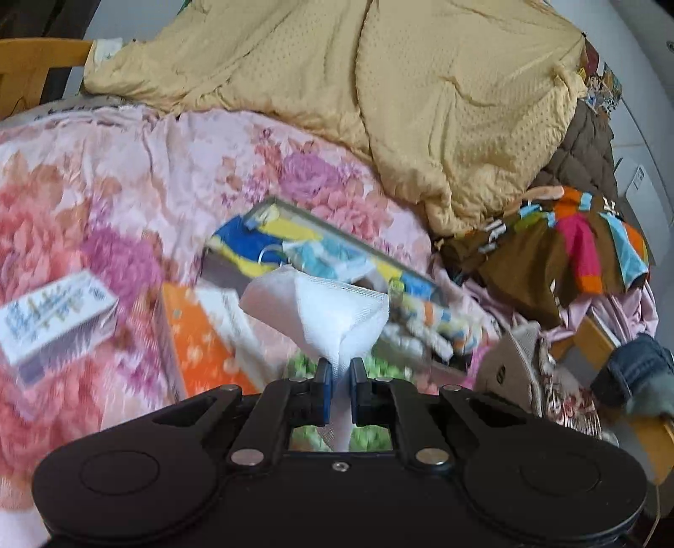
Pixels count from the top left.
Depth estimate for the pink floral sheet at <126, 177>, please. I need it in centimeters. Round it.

33 cm

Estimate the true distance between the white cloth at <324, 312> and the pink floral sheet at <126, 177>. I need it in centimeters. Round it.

36 cm

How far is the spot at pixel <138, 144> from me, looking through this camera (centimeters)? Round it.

37 cm

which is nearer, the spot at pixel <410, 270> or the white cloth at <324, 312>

the white cloth at <324, 312>

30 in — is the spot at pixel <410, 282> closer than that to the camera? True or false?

true

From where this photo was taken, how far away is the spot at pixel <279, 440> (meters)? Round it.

0.07 m

